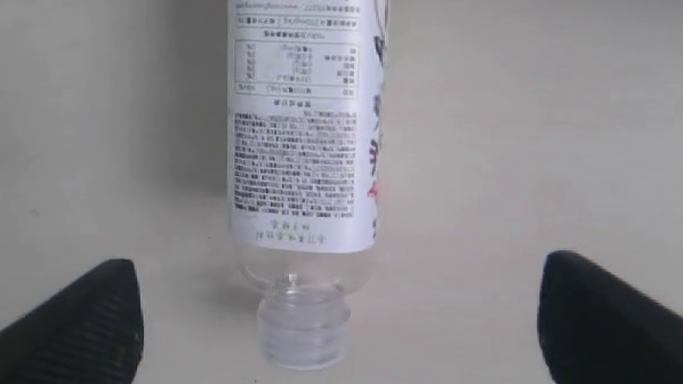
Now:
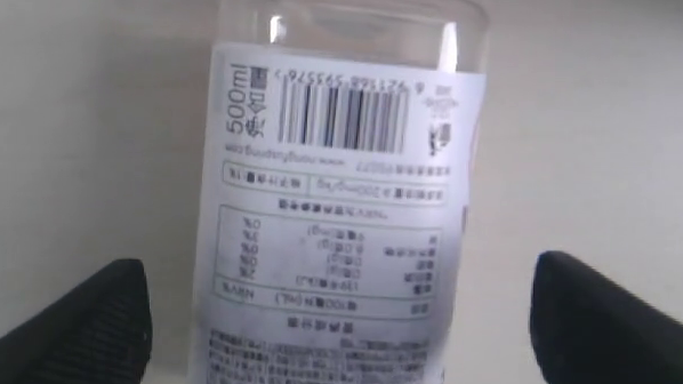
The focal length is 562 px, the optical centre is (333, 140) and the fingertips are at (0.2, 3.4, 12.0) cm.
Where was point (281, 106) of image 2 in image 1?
out of view
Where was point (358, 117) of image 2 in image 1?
out of view
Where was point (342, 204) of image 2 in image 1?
[298, 31]
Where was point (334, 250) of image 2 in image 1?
[296, 58]
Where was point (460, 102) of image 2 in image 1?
out of view
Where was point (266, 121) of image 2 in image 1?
out of view
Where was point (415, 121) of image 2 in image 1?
out of view
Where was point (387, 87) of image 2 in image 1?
out of view
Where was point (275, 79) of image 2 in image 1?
out of view
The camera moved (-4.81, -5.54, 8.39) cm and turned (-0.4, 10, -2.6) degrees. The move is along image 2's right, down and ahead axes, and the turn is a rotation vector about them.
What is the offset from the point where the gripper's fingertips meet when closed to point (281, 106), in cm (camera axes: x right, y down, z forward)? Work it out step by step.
Same point in image 1: out of view, so can't triangulate
Estimated depth: about 11.3 cm
Right of the camera = (x - centre x) * depth / focal length = (281 - 333) * 11.3 / 562 = -1.0 cm
Down from the camera = (y - centre y) * depth / focal length = (106 - 140) * 11.3 / 562 = -0.7 cm
From the fingertips = (right, down, depth) - fingertips = (-1.0, -0.7, 11.3) - (0.2, 3.4, 12.0) = (-1.2, -4.1, -0.7) cm
Would the fingertips close on that exact spot? no
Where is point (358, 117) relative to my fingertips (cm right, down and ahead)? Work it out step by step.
Same point in image 1: out of view, so can't triangulate
Estimated depth: about 11.3 cm
Right of the camera = (x - centre x) * depth / focal length = (358 - 333) * 11.3 / 562 = 0.5 cm
Down from the camera = (y - centre y) * depth / focal length = (117 - 140) * 11.3 / 562 = -0.5 cm
From the fingertips = (right, down, depth) - fingertips = (0.5, -0.5, 11.3) - (0.2, 3.4, 12.0) = (0.3, -3.9, -0.7) cm
Would the fingertips close on that exact spot? no
